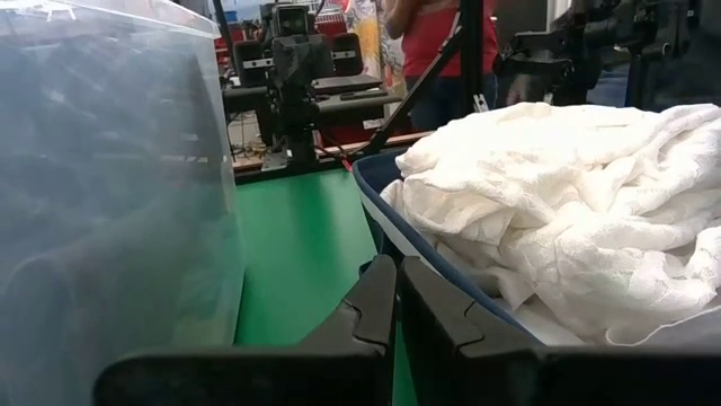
the point at [581, 204]-to-point at [328, 86] depth gap	1154 mm
the point at [507, 118]-to-point at [379, 33] depth gap	2263 mm
the point at [273, 62]-to-point at [306, 158] depth gap	243 mm
sensor-to-point at [438, 237] distance	241 mm
d(the point at [379, 33], the point at [581, 204])	2655 mm
the point at [507, 118] ↔ the point at [438, 237] distance	127 mm
